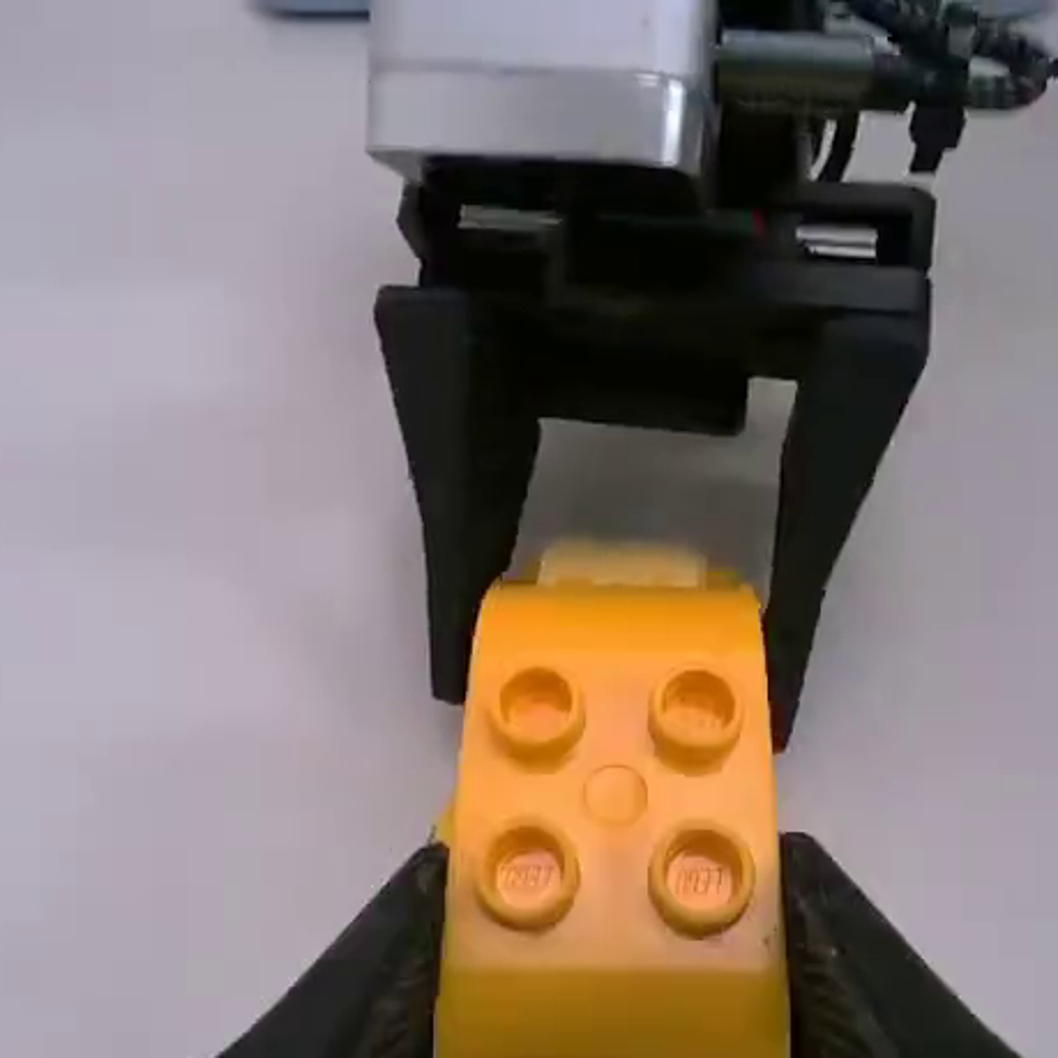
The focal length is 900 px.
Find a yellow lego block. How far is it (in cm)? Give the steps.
Position in the image: (616, 966)
Opposite edges: (452, 844), (775, 844)
Apparent size = 775 - 452 = 323 px
Physical size ≈ 3.1 cm
Distance from the camera = focal length * physical size / apparent size = 900 * 3.1 / 323 = 8.6 cm
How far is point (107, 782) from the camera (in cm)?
19.5
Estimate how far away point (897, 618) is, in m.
0.213
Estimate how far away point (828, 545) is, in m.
0.161
